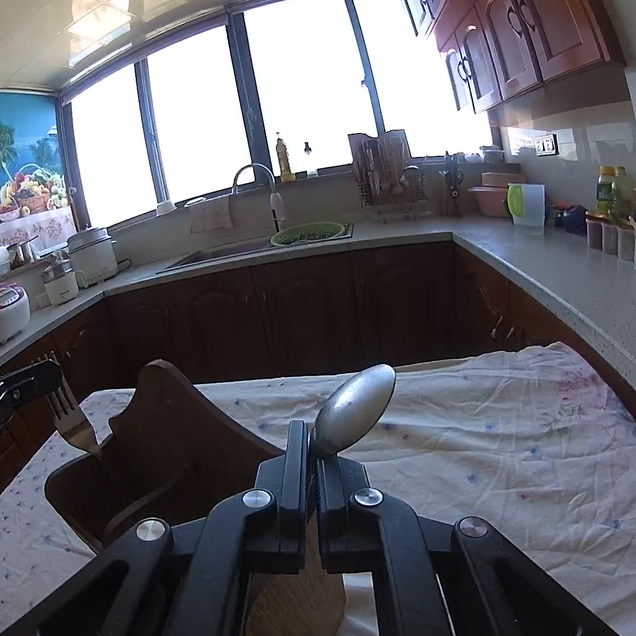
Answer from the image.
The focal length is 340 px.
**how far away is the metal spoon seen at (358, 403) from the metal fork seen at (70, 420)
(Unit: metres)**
About 0.170 metres.

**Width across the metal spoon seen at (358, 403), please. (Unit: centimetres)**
About 1.7 centimetres.

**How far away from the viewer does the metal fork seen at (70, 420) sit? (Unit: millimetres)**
About 166 millimetres.

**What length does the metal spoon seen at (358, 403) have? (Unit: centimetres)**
About 3.8 centimetres.

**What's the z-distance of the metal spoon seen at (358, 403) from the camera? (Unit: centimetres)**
About 10.4 centimetres.

